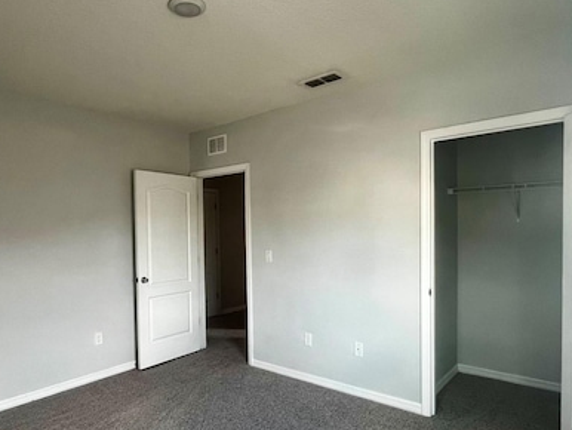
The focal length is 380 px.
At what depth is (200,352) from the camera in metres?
4.23

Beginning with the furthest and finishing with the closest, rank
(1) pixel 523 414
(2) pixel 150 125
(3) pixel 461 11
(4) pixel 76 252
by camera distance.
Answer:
1. (2) pixel 150 125
2. (4) pixel 76 252
3. (1) pixel 523 414
4. (3) pixel 461 11

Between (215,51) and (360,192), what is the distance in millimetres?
1516

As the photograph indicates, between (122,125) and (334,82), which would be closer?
(334,82)

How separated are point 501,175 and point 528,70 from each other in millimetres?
1326

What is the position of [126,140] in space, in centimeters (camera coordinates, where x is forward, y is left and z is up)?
(382, 161, 74)

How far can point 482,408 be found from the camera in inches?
114

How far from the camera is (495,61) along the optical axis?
2626 mm

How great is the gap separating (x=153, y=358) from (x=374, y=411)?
222 centimetres

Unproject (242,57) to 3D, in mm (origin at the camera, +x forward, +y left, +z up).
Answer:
(2592, 299, 1028)

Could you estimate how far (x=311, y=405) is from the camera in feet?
9.63

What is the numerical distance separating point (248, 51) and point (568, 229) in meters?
2.16

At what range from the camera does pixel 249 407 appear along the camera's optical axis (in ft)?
9.47

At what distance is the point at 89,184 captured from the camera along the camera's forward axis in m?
3.50

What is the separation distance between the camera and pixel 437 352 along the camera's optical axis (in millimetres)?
3199

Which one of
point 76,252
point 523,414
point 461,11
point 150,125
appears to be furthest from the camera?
point 150,125

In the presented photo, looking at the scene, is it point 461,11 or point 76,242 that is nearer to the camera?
point 461,11

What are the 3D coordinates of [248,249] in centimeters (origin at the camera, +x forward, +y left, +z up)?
(384, 39, -36)

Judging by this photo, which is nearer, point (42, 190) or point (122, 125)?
point (42, 190)

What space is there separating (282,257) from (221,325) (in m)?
2.47

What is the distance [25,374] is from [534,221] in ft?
14.7

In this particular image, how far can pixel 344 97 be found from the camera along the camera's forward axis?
10.8 feet

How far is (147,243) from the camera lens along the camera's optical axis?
3.81 m
